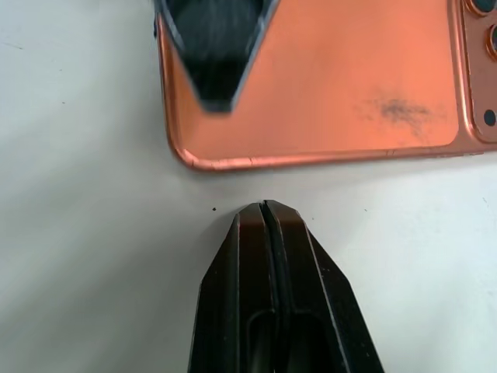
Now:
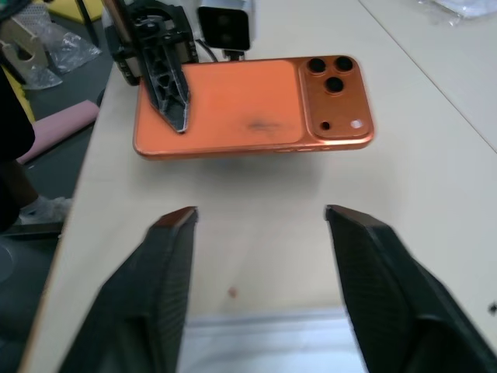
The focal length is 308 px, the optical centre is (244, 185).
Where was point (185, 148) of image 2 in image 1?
moved
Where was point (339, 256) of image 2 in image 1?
on the gripper
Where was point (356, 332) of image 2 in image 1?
on the gripper
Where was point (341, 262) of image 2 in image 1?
on the gripper
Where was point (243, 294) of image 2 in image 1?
out of view
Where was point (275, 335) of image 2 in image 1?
out of view
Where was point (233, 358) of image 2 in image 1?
out of view
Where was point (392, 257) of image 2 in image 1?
on the gripper
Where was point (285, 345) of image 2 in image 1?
out of view
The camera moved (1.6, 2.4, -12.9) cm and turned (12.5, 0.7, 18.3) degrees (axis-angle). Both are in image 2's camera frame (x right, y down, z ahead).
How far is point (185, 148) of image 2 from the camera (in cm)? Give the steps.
In image 1: it moved, so can't triangulate
Depth ~ 19.4 cm
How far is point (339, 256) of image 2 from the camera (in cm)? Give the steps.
In image 1: it moves with the camera, so can't triangulate
Depth ~ 9.3 cm
